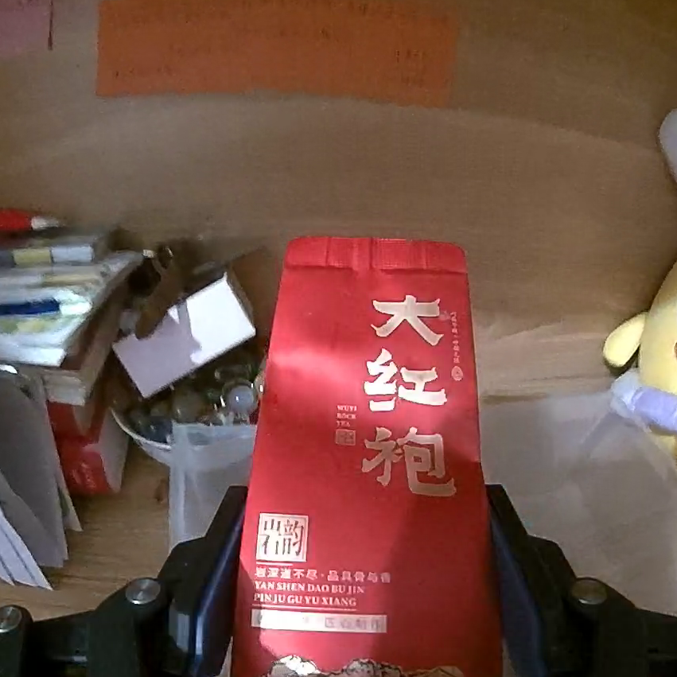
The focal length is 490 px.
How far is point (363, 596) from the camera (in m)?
0.088
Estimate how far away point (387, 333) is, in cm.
12.6
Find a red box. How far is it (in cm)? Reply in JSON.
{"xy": [365, 601], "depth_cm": 8.7}
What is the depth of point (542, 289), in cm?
36.1
